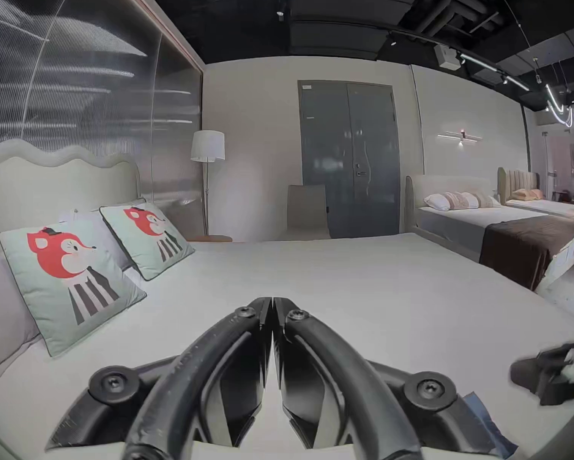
Distance from point (280, 230) to point (204, 153)? In meters, please.
About 1.43 m apart.

Depth reading at point (280, 230)? In meters, please.
Roughly 2.93 m.

What's the camera's distance to point (350, 64)? In meters, please.
About 2.44 m.

Find the distance between point (359, 117) and the camera. In meters, please.
Its depth is about 2.64 m.

Tell me if point (326, 170) is nearer to the camera than 1.3 m. Write 1 for yes and 0 for no.
0

